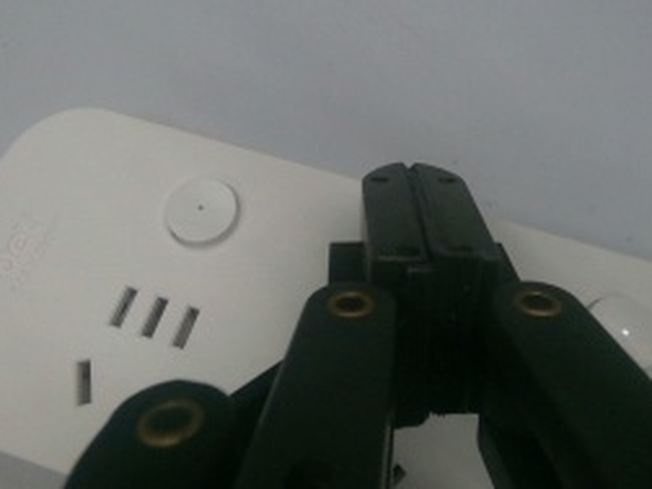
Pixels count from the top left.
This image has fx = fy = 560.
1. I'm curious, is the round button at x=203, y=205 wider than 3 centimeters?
No.
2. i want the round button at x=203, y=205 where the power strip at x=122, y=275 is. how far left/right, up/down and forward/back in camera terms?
Left by 1.4 centimeters, then down by 1.3 centimeters, then back by 0.6 centimeters.
